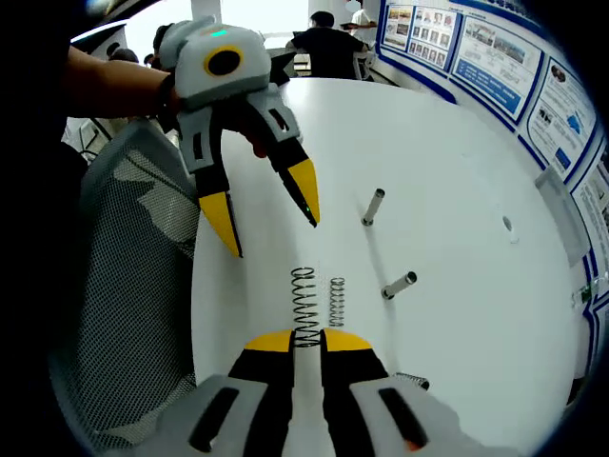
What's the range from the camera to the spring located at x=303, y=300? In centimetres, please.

Roughly 20.6cm from the viewpoint.

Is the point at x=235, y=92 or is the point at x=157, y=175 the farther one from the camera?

That's the point at x=157, y=175.

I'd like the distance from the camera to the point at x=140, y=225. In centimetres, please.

About 18.5cm from the camera.

